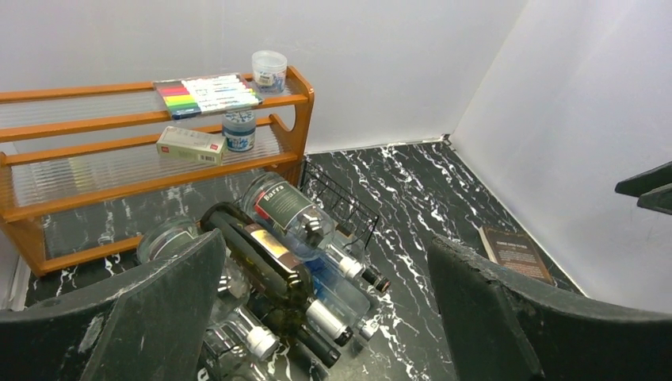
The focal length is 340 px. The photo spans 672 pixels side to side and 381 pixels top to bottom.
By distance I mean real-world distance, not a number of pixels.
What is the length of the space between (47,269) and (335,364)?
1.696 ft

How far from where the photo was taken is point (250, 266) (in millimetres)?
503

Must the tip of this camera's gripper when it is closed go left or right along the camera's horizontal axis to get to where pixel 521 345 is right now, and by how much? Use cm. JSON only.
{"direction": "right", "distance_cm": 4.5}

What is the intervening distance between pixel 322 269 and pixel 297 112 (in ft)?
0.98

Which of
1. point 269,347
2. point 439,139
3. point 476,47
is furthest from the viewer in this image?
point 439,139

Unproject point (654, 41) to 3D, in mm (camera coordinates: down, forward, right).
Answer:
(-301, 673, 644)

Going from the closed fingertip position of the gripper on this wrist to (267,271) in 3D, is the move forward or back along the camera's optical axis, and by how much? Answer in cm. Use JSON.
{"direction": "forward", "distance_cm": 34.5}

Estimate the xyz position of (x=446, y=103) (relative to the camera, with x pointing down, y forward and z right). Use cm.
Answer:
(-28.5, 108.2, 37.0)

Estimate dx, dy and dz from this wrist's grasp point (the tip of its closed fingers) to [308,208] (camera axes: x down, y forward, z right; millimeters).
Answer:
(6, 413, -32)

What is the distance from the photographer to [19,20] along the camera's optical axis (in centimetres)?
56.1

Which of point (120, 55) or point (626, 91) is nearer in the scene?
point (120, 55)

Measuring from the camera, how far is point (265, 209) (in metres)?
0.56

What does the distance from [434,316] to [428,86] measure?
648mm

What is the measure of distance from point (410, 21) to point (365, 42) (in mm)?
123

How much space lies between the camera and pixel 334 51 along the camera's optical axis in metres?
0.82

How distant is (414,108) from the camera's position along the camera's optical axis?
1046 mm

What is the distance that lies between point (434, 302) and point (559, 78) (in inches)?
25.03

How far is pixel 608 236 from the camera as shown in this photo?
2.595 feet

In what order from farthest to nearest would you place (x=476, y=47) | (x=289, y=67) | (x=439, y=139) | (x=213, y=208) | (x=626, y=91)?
1. (x=439, y=139)
2. (x=476, y=47)
3. (x=626, y=91)
4. (x=289, y=67)
5. (x=213, y=208)

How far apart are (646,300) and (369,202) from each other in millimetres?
642

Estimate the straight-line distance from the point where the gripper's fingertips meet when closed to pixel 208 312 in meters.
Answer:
0.06

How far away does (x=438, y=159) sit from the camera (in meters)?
1.09

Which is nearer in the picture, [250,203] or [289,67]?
[250,203]

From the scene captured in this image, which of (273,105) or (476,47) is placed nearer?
(273,105)

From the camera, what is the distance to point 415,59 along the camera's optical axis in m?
0.92

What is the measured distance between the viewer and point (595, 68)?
77.0 centimetres

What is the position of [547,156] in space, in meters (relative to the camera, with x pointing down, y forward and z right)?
(-0.098, 0.898, 0.574)
